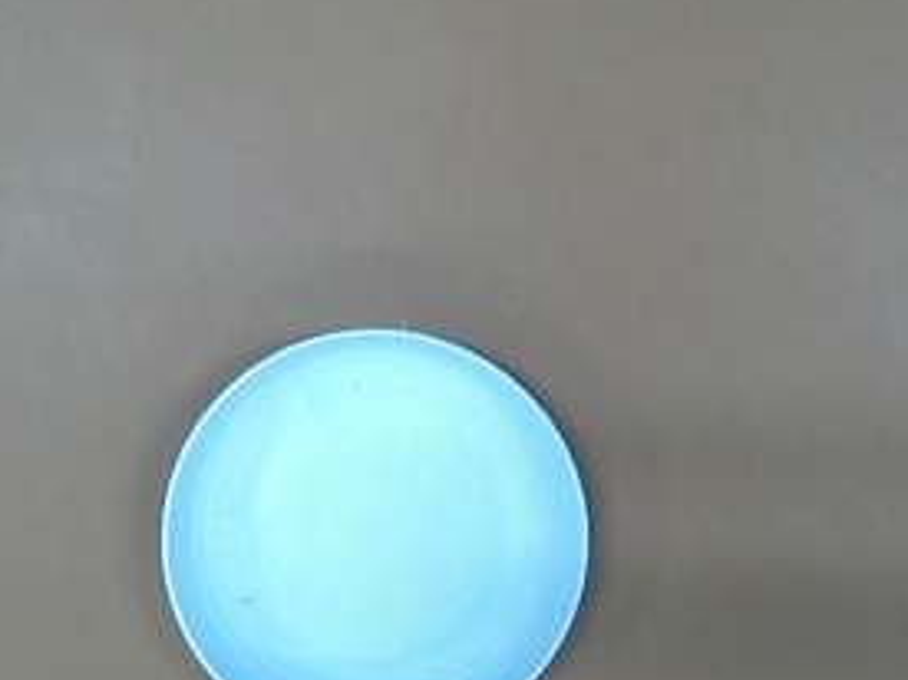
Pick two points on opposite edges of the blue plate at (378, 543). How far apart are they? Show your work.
Actual size ~ 20.1 cm
Edges: (163, 541), (592, 541)
Apparent size = 592 - 163 = 429 px
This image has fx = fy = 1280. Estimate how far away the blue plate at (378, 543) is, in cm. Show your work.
Distance from the camera = focal length * actual size / apparent size = 1280 * 20.1 / 429 = 60.0 cm
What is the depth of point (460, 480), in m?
0.61
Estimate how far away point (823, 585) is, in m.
0.63
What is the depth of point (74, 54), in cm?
60.6
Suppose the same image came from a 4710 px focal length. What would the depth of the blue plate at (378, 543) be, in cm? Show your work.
Distance from the camera = focal length * actual size / apparent size = 4710 * 20.1 / 429 = 220.7 cm
